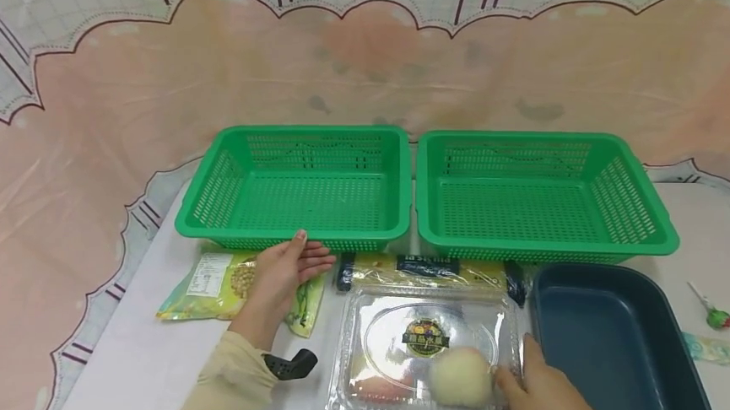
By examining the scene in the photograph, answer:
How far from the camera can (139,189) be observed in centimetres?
69.0

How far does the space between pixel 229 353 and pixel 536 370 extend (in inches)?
12.79

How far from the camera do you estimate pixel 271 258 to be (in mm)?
547

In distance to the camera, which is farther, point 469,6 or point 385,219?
point 385,219

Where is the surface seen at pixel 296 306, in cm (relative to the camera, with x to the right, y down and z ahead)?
(-9.9, 16.1, 58.9)

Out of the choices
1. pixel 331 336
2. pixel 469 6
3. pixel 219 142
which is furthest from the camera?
pixel 219 142

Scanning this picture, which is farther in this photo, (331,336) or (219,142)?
(219,142)

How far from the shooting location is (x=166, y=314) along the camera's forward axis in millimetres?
591

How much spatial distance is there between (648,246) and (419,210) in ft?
1.040

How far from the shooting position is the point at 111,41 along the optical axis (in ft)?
1.726

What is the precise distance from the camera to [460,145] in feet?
2.395

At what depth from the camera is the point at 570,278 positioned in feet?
1.924

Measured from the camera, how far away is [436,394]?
481 mm

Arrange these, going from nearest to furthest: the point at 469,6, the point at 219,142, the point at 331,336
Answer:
the point at 469,6, the point at 331,336, the point at 219,142

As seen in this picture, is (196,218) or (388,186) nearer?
(196,218)

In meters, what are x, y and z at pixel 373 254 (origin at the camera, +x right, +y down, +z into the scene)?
(0.013, 0.086, 0.639)

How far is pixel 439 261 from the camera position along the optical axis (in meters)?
0.624

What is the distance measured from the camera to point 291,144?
76.2 centimetres

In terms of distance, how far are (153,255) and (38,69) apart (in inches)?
13.57

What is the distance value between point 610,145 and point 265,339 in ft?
2.051

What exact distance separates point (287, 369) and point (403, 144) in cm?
42.2

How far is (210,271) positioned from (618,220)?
0.641m

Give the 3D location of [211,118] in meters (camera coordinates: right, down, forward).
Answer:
(-0.267, -0.167, 0.702)
